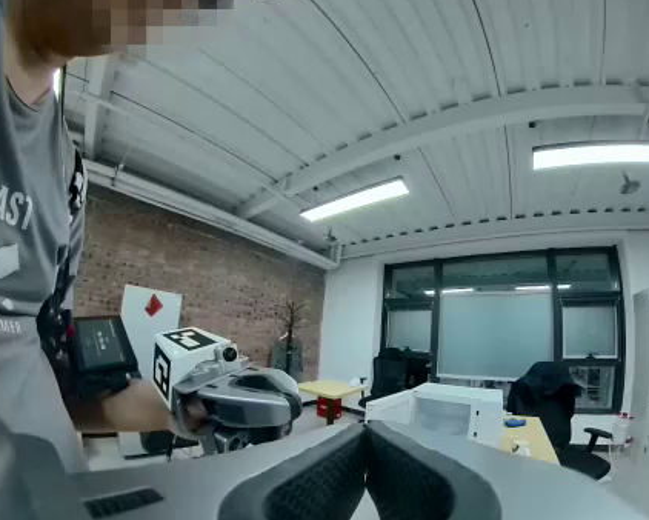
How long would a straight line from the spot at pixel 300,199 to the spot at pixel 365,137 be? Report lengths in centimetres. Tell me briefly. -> Looks like 125 cm.
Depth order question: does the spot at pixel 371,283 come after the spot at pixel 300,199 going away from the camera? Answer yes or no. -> Yes.
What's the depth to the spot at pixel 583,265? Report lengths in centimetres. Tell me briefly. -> I'd estimate 205 cm.
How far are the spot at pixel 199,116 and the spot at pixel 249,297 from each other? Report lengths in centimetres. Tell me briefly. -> Estimated: 229 cm.
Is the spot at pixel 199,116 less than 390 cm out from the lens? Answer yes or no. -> Yes.
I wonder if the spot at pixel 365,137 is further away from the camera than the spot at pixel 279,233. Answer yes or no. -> No.
